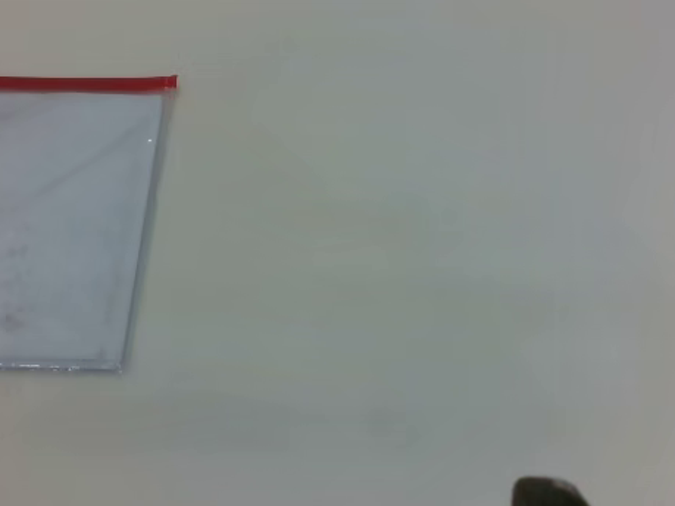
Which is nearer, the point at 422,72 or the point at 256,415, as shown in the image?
the point at 256,415

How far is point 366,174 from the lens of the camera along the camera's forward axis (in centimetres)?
60.1

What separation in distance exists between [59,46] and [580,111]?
0.377 metres

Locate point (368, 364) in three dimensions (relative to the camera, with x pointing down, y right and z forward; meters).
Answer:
(0.065, 0.018, 0.522)

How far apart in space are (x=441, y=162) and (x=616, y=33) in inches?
7.14

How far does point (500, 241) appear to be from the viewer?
1.875ft

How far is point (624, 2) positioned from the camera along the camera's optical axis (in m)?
0.696

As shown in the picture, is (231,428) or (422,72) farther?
(422,72)

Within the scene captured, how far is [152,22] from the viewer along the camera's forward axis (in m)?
0.678

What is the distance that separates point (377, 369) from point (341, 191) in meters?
0.132

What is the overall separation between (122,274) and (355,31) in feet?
0.857

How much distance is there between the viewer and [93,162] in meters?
0.603

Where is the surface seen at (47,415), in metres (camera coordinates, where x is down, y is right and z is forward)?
(0.092, -0.165, 0.501)

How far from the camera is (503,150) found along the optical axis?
2.013ft

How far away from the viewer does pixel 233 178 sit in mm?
598

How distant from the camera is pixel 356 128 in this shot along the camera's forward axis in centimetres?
62.4

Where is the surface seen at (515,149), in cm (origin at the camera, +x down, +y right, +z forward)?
(-7.0, 12.0, 61.4)

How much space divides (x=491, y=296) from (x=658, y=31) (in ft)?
0.881

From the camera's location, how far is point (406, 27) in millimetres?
679

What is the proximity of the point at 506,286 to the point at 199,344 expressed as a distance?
19.1cm
